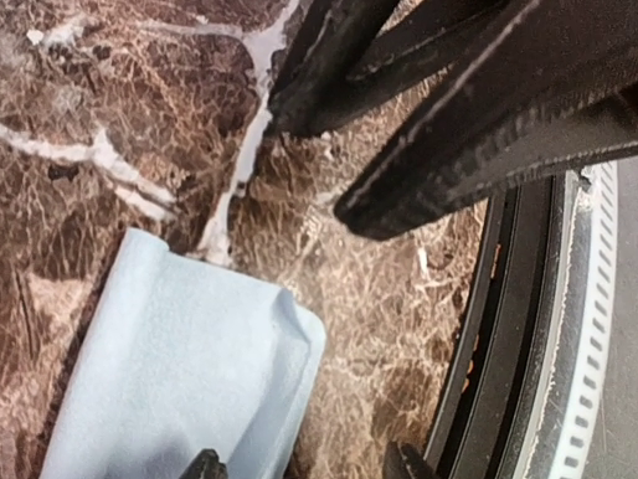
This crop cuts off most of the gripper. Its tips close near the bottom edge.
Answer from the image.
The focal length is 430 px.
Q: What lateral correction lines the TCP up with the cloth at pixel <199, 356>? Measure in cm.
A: Best guess: 2.8cm to the left.
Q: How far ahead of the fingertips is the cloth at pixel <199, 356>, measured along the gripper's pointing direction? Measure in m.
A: The cloth at pixel <199, 356> is 0.022m ahead.
